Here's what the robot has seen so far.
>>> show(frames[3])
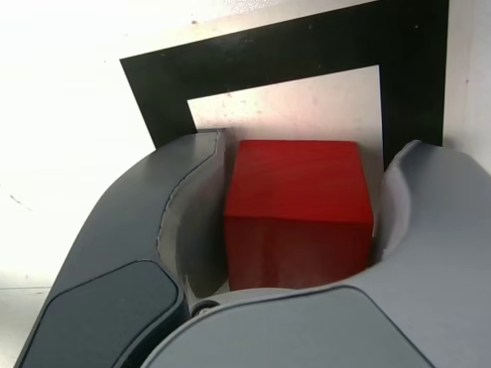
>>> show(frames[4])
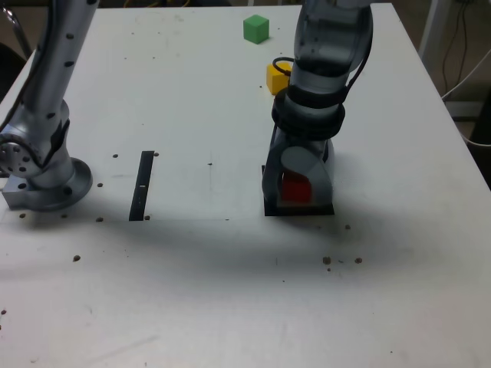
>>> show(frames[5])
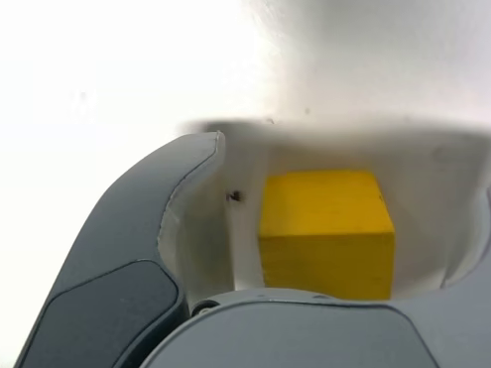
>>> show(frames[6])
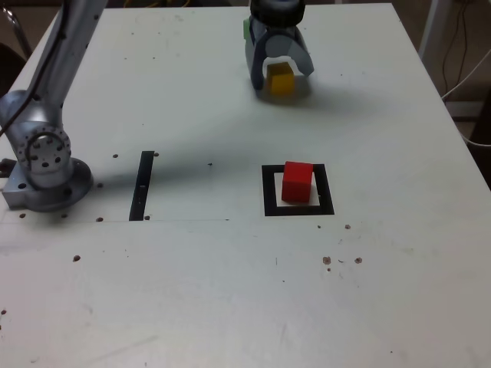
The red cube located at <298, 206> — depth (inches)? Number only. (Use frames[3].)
4.3
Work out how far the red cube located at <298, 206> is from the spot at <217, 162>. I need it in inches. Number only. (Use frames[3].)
1.0
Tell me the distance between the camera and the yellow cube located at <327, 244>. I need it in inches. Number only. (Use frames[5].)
4.7
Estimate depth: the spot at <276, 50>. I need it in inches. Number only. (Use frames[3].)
4.6
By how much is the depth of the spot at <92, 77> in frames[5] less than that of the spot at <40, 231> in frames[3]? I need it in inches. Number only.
1.6
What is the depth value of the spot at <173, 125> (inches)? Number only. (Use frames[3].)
5.4
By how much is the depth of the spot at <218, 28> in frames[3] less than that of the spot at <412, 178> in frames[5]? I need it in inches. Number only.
1.4
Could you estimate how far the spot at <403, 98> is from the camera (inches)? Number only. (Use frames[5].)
5.3
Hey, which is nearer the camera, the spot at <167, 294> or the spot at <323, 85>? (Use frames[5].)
spot at <167, 294>
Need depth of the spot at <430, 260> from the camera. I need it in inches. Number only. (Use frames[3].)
2.6
